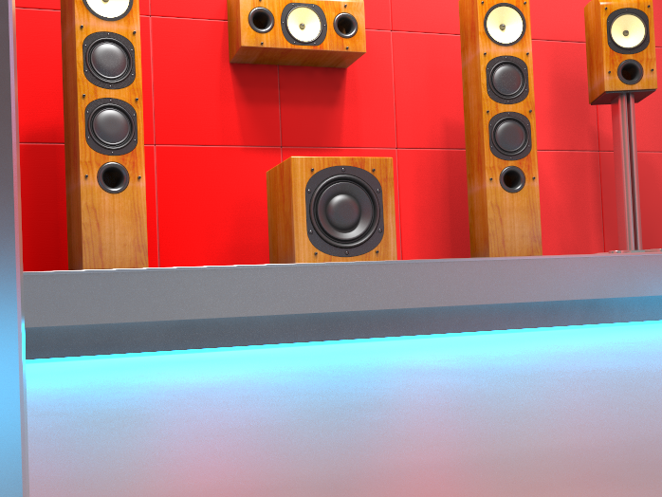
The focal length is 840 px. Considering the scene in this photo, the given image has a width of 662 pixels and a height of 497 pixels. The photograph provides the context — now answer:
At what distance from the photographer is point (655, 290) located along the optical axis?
295cm

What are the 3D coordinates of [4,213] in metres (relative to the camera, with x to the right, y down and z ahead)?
(-0.09, -0.01, 0.24)

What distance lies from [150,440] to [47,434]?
165mm

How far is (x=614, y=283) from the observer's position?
2.90 meters

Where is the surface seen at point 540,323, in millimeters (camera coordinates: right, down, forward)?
(755, 272, 3028)

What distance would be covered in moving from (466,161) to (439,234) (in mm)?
390

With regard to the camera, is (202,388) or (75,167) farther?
(75,167)

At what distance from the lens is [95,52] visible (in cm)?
263

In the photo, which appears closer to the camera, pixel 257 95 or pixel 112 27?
pixel 112 27

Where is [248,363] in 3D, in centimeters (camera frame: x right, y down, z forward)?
(-20, 28, 201)

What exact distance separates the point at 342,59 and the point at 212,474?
9.02 feet

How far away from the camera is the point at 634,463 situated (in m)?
0.75

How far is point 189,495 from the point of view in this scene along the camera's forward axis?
704 millimetres

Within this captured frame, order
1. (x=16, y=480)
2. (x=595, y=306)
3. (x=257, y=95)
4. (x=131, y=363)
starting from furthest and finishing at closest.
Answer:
(x=257, y=95)
(x=595, y=306)
(x=131, y=363)
(x=16, y=480)

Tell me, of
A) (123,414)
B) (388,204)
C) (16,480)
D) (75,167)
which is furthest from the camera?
(388,204)

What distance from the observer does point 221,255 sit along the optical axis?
10.8ft

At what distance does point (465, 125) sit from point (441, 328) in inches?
34.5

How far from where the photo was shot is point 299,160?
9.06 ft

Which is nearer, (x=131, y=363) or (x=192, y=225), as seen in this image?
(x=131, y=363)

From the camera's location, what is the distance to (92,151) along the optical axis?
8.57 feet

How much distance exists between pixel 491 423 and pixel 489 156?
86.5 inches

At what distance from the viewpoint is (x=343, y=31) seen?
138 inches

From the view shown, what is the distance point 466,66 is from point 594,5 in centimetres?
59
